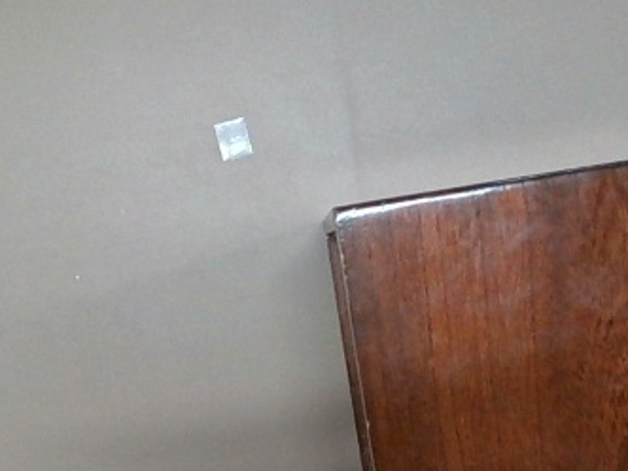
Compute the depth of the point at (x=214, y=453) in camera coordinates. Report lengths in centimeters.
~57.6 centimeters
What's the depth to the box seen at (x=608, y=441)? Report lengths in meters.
~0.376 meters
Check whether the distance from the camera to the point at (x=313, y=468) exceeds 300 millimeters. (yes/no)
Yes
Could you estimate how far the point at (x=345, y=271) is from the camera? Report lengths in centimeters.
~37.4 centimeters
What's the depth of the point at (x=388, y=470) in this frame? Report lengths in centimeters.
~37.1 centimeters
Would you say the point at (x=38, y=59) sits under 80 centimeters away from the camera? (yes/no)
Yes
